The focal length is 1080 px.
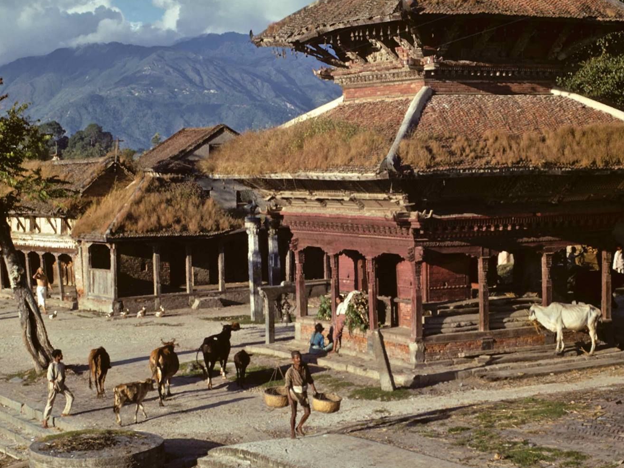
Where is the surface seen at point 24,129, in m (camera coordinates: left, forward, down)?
(7.10, 26.44, -2.59)

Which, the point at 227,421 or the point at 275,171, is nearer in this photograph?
the point at 227,421

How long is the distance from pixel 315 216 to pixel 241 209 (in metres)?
16.5

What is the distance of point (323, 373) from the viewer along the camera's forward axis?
2371 cm

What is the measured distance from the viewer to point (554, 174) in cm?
2252

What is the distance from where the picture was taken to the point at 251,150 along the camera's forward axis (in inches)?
997

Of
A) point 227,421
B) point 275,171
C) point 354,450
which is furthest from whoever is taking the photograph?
point 275,171

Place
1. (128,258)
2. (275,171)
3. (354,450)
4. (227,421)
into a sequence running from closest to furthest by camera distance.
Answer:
(354,450), (227,421), (275,171), (128,258)

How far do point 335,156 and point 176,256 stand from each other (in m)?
18.9

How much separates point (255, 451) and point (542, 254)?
33.0ft

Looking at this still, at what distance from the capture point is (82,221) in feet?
128

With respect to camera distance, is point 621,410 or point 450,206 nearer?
point 621,410

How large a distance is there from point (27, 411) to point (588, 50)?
21.4 m

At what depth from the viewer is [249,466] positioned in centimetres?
1663

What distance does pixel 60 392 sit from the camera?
20.4 meters

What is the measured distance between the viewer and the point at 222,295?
39980 millimetres

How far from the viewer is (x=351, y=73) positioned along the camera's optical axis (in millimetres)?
25900

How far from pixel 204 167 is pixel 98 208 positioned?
1387 centimetres

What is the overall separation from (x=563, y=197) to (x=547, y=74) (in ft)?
11.3

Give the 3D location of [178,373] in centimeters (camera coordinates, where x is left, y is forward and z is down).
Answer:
(307, 2467, 322)

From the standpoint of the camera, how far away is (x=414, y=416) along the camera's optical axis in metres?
19.4

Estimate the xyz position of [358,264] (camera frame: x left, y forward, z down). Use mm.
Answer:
(-1149, 26490, 742)
